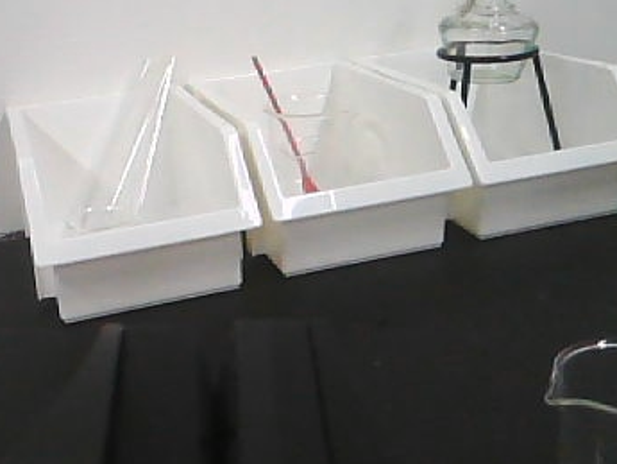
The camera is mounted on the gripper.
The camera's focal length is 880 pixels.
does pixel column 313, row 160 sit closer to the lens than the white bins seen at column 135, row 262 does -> no
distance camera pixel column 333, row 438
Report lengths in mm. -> It's roughly 92 mm from the lens.
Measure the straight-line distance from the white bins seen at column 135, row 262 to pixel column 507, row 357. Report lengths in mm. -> 243 mm
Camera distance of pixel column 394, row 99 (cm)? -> It's about 71.3 cm away.
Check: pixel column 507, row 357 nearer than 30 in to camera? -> yes
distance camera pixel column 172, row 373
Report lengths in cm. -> Around 10.2 cm.
